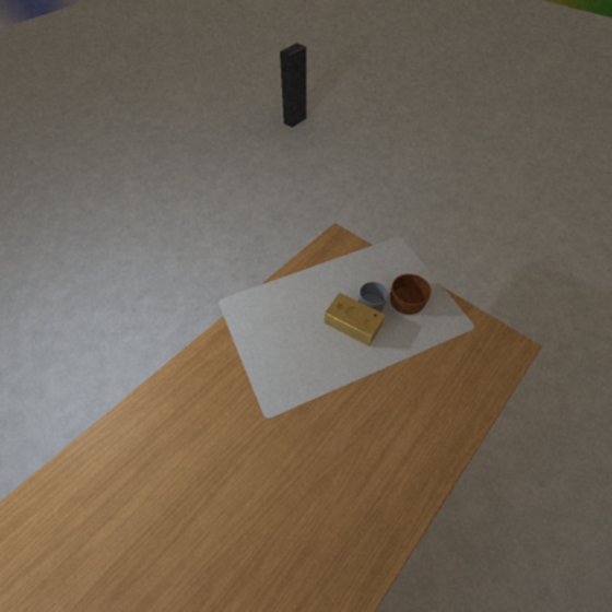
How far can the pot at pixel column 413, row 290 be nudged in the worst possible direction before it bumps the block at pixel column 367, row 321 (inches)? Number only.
2

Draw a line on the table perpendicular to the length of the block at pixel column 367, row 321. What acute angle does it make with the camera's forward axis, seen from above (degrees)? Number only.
32

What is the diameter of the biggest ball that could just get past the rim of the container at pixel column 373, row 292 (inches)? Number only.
3

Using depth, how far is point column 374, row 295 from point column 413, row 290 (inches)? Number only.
5

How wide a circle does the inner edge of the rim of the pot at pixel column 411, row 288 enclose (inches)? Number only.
4

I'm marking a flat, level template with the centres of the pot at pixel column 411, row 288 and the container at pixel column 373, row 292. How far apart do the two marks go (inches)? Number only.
4

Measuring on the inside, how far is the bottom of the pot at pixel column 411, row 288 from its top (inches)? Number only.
2

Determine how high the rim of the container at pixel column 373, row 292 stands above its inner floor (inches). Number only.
2

